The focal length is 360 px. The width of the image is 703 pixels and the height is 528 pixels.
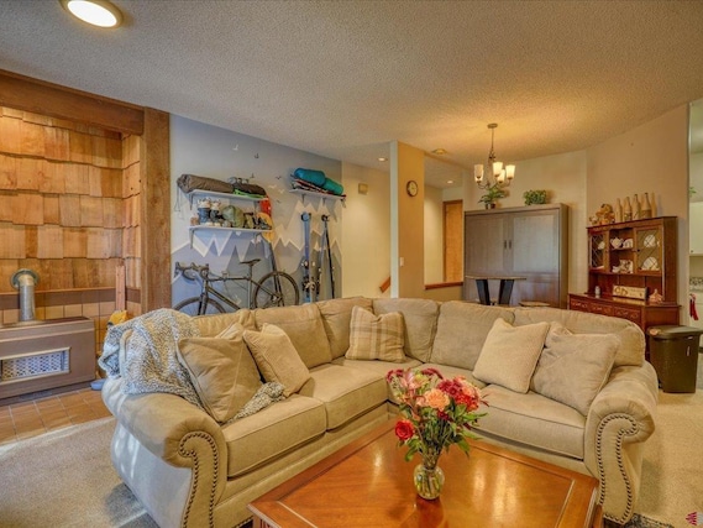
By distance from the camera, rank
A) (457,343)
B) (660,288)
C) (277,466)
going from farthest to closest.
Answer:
1. (660,288)
2. (457,343)
3. (277,466)

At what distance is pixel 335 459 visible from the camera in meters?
1.54

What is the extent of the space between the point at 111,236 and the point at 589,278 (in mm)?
5911

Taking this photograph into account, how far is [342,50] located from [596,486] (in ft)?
9.00

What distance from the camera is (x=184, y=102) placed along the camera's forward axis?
336 centimetres

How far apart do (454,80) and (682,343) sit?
3.17m

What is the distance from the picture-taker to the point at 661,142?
11.8 ft

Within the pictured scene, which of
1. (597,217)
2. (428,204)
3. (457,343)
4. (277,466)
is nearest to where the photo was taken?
(277,466)

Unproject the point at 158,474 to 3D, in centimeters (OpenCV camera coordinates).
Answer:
(-89, 98, 171)

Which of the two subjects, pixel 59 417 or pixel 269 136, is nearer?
pixel 59 417

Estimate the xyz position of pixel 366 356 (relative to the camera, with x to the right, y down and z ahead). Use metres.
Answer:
(0.13, 0.75, 2.90)

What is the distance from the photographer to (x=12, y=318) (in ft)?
12.1

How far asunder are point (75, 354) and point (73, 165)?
6.51 ft

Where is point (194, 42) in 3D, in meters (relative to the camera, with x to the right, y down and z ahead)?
(-1.02, -1.44, 2.40)

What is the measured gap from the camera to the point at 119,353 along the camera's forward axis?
6.81 ft

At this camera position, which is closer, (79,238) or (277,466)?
(277,466)

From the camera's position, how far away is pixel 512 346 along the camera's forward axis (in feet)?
7.61

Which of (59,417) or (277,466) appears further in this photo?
(59,417)

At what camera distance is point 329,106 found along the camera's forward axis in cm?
340

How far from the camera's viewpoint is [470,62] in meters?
2.57

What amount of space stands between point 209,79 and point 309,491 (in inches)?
116

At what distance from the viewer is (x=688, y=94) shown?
10.0 ft

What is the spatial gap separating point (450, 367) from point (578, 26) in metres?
2.42
